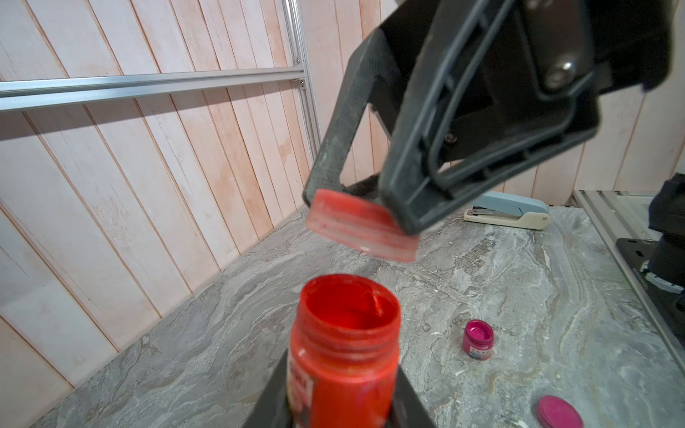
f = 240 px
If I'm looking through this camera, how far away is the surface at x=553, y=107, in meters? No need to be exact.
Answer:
0.07 m or so.
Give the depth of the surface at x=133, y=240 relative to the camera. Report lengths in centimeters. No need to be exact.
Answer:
The surface at x=133, y=240 sits about 42 cm away.
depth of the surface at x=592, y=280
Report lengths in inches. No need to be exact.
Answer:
It's roughly 14 in from the lens.
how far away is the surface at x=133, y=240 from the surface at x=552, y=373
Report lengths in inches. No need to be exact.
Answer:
~25 in
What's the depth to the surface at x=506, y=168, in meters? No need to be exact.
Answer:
It's about 0.07 m away.
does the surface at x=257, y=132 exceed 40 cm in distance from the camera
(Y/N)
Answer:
Y
